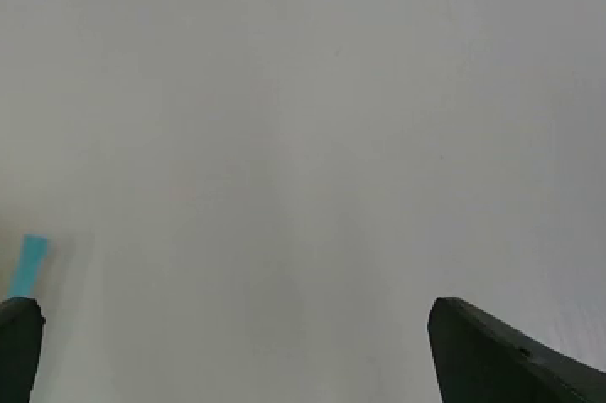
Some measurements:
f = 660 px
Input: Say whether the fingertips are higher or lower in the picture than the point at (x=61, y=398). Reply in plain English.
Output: In the picture, the fingertips appear higher than the point at (x=61, y=398).
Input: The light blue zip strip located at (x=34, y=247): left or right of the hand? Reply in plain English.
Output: From the hand's current position, the light blue zip strip located at (x=34, y=247) is to the left.
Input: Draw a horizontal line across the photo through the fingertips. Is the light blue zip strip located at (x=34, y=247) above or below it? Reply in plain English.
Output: The light blue zip strip located at (x=34, y=247) appears above the fingertips in the photo.
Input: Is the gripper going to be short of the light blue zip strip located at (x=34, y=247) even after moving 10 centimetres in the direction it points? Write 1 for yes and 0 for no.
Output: 1
